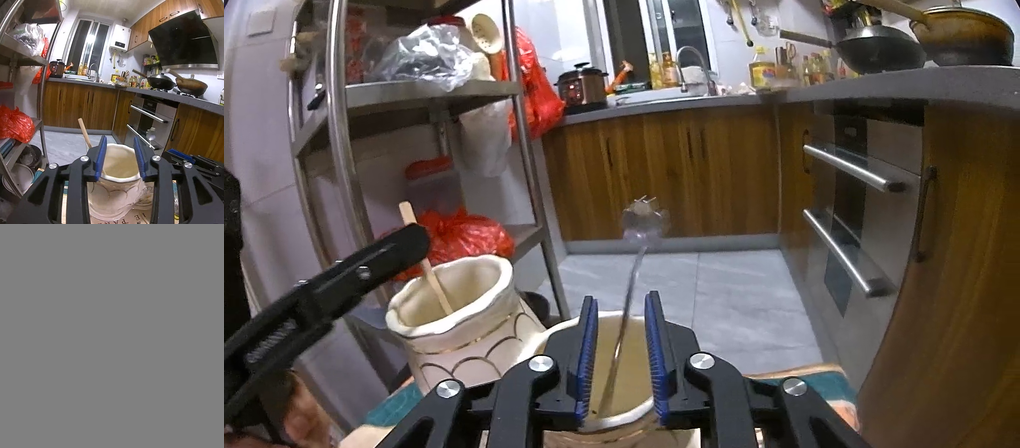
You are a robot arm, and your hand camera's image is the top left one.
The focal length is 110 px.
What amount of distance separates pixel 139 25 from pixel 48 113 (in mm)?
2102

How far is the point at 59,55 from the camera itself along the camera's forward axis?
4.976 feet

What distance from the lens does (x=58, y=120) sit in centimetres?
140.8

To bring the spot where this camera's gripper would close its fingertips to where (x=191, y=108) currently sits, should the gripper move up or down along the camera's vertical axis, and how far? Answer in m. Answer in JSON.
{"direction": "up", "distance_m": 0.055}

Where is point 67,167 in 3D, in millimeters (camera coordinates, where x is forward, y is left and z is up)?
(76, 38, -46)

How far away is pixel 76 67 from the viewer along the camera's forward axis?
1900 millimetres

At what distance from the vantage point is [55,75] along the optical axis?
133.6cm

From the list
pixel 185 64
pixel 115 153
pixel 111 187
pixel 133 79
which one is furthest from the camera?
pixel 133 79

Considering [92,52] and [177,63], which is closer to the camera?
[177,63]

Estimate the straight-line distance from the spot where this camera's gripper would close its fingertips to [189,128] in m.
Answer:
0.54

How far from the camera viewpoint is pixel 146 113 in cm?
80.7

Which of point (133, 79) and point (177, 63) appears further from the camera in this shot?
point (133, 79)

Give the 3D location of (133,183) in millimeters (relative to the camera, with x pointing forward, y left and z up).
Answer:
(108, -25, -89)

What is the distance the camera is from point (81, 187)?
5.1cm

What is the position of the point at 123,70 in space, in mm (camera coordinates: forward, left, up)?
(2003, -210, 832)

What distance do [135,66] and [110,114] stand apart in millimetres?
1031

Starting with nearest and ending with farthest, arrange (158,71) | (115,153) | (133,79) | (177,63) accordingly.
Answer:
(115,153) < (177,63) < (158,71) < (133,79)

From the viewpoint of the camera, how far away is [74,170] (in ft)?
0.22

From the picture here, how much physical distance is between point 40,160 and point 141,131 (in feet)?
2.99

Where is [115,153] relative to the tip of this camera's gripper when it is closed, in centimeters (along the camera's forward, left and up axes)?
(3.8, 0.4, -3.3)

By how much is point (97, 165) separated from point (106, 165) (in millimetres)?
97

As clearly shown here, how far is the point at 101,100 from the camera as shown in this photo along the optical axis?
59.60 inches

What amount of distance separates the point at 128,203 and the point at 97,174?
101 millimetres

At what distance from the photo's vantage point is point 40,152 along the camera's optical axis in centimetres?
67.8

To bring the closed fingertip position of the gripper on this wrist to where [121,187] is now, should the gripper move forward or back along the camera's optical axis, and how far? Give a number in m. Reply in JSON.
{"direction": "back", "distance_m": 0.026}

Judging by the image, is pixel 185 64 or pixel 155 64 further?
pixel 155 64

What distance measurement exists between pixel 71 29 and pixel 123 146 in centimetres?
225.4
